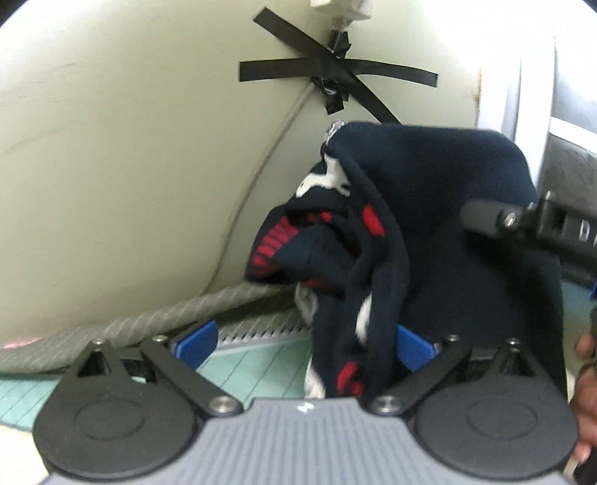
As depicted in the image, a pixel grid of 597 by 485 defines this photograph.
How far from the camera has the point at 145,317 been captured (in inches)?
9.07

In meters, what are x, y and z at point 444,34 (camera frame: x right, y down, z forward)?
(0.155, -0.241, 0.204)

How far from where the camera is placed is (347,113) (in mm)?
228

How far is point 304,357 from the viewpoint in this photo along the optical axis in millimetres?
243

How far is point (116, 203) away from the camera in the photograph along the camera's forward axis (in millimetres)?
203

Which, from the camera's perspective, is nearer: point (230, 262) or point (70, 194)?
point (70, 194)

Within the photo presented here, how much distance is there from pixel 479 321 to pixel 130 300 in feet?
1.002

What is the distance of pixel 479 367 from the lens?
0.265ft

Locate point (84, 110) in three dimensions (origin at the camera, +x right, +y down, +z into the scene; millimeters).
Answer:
(-177, -116, 151)

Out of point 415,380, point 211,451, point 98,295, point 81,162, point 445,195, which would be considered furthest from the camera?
point 98,295

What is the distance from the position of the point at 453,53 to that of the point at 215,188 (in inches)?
11.83

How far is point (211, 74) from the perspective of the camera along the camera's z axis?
0.177 m

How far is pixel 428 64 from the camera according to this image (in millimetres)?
223

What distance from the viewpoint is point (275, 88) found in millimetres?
200

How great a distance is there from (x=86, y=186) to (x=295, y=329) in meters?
0.240

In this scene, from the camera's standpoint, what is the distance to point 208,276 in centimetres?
27.1

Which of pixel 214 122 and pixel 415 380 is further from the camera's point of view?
pixel 214 122

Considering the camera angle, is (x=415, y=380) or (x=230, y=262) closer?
(x=415, y=380)

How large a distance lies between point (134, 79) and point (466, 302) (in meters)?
0.274

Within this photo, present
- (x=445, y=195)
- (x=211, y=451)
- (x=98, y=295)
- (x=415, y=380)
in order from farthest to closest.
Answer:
(x=98, y=295), (x=445, y=195), (x=415, y=380), (x=211, y=451)

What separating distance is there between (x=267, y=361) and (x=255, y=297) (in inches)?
2.59

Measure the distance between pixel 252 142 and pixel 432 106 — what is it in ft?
0.649

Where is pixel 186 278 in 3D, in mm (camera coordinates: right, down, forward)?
(-117, 24, 264)
